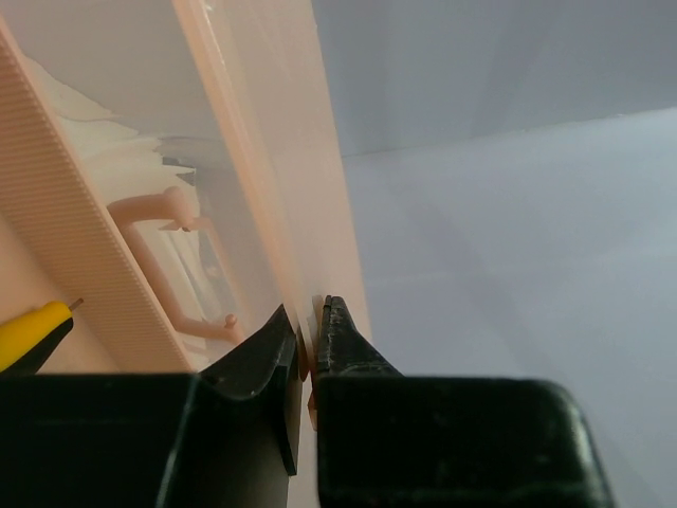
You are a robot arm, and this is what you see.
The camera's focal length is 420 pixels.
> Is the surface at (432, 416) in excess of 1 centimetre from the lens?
Yes.
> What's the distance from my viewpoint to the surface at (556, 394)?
3.3 centimetres.
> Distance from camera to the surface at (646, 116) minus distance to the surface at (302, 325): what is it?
61.7 centimetres.
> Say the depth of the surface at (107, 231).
16.7 centimetres.
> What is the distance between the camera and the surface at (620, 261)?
72.1 centimetres.
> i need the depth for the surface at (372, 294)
77.6 centimetres.
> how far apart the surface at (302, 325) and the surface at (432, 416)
8.7 centimetres.
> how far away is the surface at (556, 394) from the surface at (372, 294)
74.8 centimetres.
